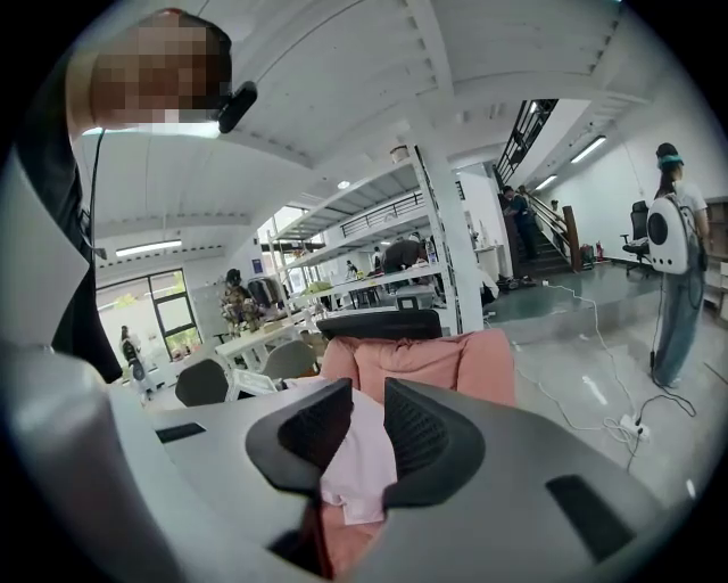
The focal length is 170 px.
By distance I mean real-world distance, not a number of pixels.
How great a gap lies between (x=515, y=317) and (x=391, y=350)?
1.872 meters

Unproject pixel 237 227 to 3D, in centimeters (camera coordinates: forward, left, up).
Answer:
(316.0, 287.0, 150.0)

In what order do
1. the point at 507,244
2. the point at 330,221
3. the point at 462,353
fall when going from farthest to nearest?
1. the point at 507,244
2. the point at 330,221
3. the point at 462,353

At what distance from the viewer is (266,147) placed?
1559 millimetres

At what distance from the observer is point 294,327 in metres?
2.278

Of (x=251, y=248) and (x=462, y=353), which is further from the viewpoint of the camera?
(x=251, y=248)

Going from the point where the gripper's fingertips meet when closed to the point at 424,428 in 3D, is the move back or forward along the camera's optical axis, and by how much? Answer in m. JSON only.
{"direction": "back", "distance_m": 0.042}

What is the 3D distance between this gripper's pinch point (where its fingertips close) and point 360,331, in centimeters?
53.0

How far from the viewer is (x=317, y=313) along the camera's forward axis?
98.98 inches

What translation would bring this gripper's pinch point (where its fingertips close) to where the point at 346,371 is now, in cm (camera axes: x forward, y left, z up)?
(52.4, 6.8, -24.9)

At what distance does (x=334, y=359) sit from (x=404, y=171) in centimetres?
152.9

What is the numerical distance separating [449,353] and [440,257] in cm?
96.3

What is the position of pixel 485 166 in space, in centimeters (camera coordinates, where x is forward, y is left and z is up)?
(353.3, -331.8, 354.4)

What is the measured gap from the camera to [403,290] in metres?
1.755

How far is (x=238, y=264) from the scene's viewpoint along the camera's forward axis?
4188 millimetres

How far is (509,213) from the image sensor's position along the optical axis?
2738mm

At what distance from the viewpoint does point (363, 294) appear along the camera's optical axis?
484.1 centimetres

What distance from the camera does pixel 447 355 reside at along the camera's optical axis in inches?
17.51

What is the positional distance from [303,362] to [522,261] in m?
4.157

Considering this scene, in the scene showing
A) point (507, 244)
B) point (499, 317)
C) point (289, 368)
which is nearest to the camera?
point (289, 368)

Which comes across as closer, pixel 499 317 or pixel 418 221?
pixel 418 221

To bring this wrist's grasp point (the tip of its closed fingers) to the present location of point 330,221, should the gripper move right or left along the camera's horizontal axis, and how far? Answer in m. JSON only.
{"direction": "left", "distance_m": 0.457}

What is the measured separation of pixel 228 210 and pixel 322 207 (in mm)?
2558

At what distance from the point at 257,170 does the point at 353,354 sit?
2.940 meters

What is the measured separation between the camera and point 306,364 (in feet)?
4.318

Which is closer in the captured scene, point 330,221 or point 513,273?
point 330,221

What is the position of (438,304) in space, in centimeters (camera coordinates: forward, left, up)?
(172.2, -76.7, -10.9)
